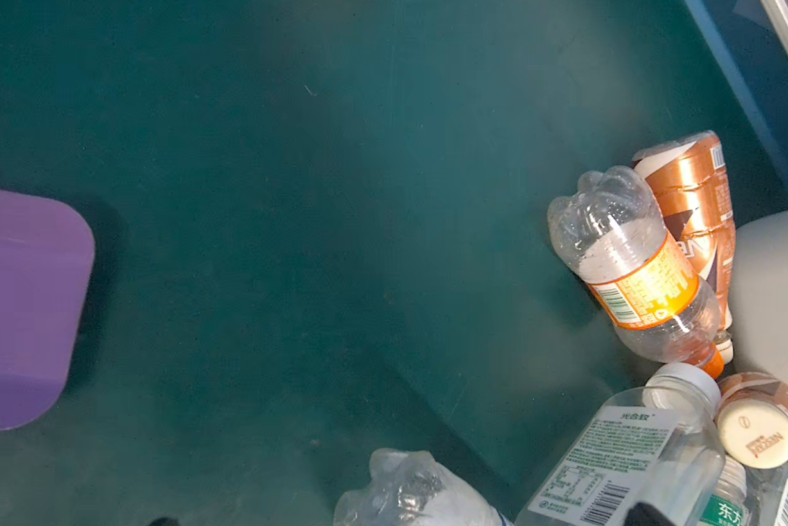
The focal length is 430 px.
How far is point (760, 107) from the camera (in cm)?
46.3
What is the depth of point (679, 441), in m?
0.234
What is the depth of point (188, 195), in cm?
18.6
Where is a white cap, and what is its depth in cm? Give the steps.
Location: (758, 431)
Opposite edges: (733, 456), (780, 409)
Span in pixels = sqrt((780 - 733)^2 + (456 - 409)^2) = 66 px
Actual span ≈ 3.3 cm
Depth = focal length * actual span / span in pixels = 430 * 3.3 / 66 = 21.5 cm
